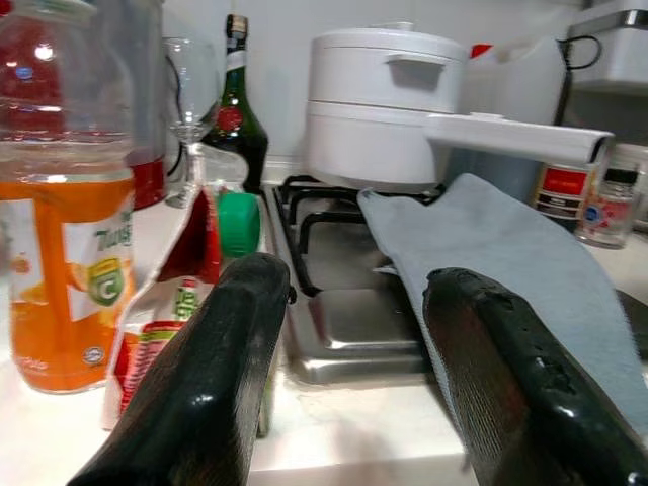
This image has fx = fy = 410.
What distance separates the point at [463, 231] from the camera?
324 mm or so.

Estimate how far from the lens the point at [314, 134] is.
Close to 499 mm.

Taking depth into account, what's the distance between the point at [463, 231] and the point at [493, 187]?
roughly 101 mm

